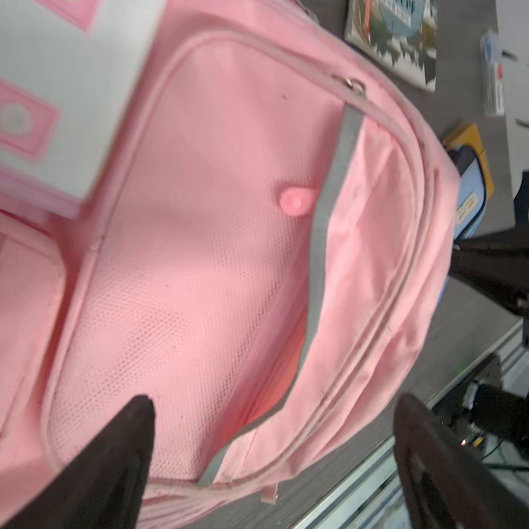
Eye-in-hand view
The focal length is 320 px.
### Would panning the wrist camera slightly right bring the pink bag at (132, 194) nearer the image centre?
no

### To tow the grey reflective strip at (351, 122) toward the nearer side edge of the picture, do you pull it right?
yes

### If the grey reflective strip at (351, 122) switched sides relative to the gripper, would it end up on the camera's right?
no

